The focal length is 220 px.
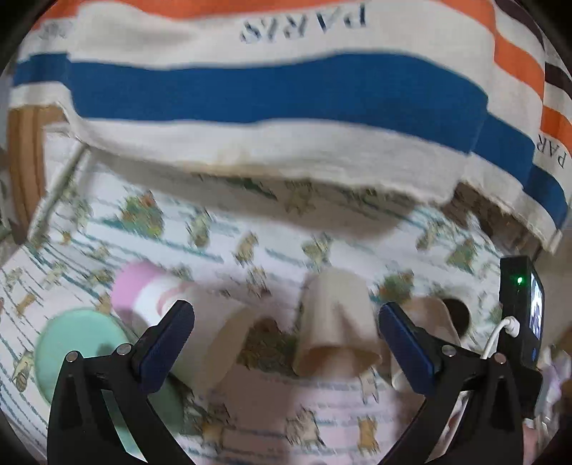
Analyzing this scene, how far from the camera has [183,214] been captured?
0.843 ft

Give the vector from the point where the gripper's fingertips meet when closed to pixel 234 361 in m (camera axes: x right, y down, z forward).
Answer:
(-0.044, 0.073, 0.039)

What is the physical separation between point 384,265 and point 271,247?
0.163 meters

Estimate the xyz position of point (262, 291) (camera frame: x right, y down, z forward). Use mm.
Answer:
(-26, 63, 258)

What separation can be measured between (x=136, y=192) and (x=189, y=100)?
15.7cm

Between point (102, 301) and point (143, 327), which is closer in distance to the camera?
point (143, 327)

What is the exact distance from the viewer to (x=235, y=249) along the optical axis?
27.4 cm

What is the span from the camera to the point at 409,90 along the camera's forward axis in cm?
10.3

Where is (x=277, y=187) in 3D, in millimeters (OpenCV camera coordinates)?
(-9, -59, 245)

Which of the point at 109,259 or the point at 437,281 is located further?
the point at 437,281

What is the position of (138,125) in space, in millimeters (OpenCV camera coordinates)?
(-133, -103, 147)

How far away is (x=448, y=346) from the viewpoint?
0.198 feet

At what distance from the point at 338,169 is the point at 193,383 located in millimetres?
171

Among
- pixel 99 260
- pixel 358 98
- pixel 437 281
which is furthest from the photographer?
pixel 437 281

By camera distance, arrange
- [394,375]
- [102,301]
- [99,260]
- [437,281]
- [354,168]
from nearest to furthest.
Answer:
1. [354,168]
2. [102,301]
3. [394,375]
4. [99,260]
5. [437,281]

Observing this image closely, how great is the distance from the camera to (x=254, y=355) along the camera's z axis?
0.183 m

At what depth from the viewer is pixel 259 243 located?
27.6 centimetres

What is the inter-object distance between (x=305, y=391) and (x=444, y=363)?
0.497 feet

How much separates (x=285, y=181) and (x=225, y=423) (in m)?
0.245

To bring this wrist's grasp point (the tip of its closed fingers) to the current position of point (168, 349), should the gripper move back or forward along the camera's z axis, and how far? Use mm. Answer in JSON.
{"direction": "back", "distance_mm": 53}

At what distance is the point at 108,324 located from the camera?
81 mm

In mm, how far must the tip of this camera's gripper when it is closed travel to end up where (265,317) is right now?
108

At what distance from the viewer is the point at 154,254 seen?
9.97 inches

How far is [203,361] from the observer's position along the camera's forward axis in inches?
4.22

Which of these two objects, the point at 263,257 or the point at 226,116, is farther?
the point at 263,257

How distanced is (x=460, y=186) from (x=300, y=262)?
0.417 meters

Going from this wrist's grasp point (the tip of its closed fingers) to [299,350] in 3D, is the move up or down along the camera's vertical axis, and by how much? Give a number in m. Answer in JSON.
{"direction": "down", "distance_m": 0.058}
